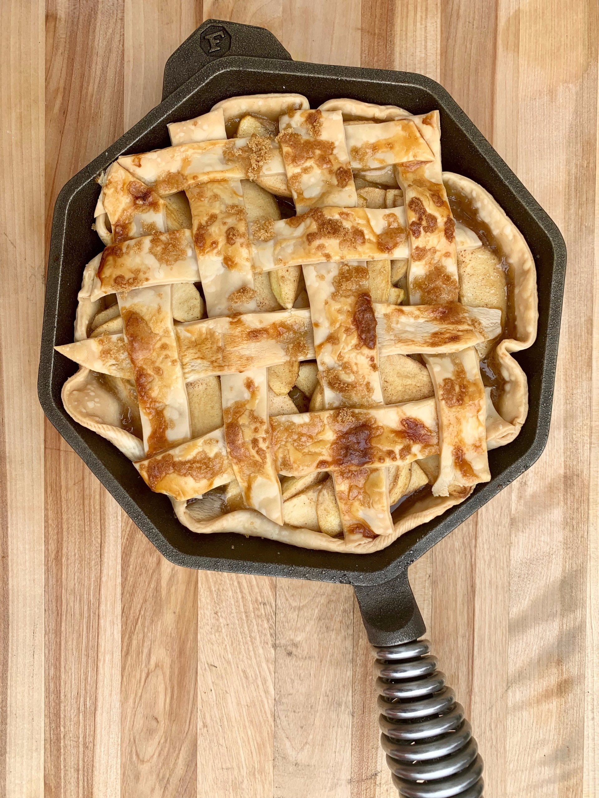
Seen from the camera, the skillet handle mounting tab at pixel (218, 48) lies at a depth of 0.448 m.
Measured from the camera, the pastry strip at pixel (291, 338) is 0.430 m away.
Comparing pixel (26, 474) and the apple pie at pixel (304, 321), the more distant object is pixel (26, 474).
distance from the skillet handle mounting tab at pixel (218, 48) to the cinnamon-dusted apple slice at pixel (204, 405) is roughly 0.190 m
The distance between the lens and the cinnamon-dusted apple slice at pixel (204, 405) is 0.444 m.
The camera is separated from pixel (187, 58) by 0.446 m.
